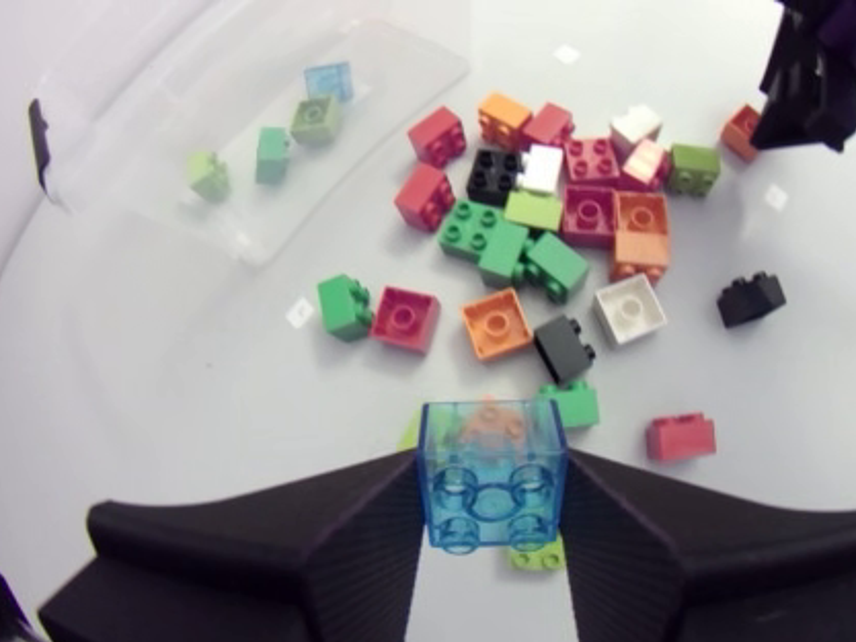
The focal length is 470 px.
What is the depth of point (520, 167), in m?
0.276
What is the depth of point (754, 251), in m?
0.273
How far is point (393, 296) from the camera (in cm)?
27.0
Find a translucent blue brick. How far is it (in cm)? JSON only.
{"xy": [493, 470], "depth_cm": 9.6}
